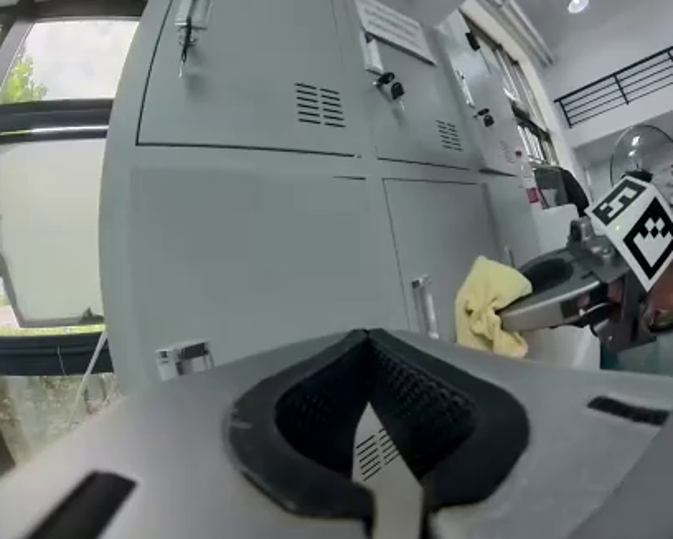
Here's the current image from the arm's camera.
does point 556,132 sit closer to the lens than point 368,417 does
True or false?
False.
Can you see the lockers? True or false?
True.
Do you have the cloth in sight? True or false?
True.
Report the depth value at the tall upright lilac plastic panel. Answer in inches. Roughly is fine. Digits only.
Not in the image.
